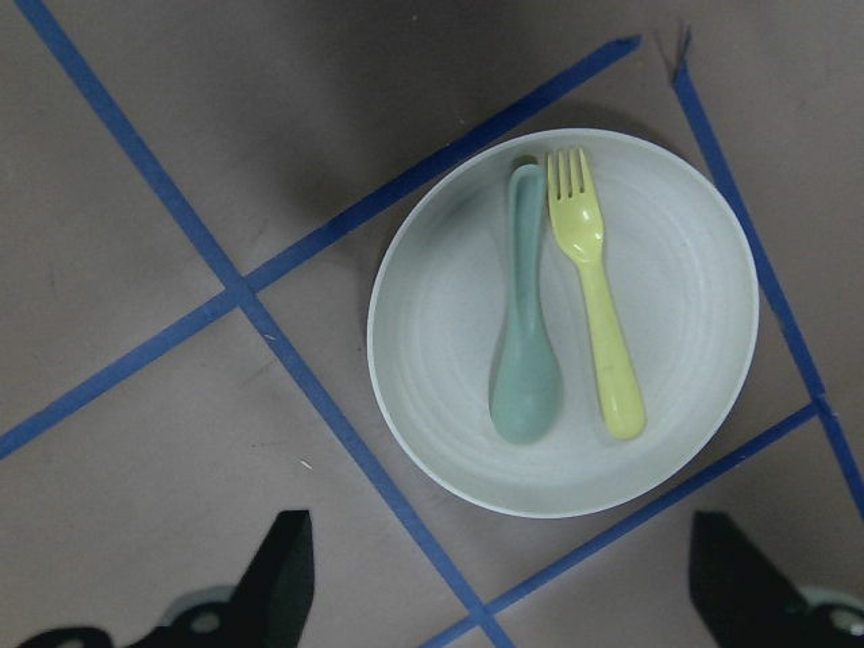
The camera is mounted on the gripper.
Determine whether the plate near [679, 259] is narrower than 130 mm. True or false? false
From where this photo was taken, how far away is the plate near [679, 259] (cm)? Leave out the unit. 35.0
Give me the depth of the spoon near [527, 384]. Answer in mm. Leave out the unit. 344
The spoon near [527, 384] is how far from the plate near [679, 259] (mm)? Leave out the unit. 110
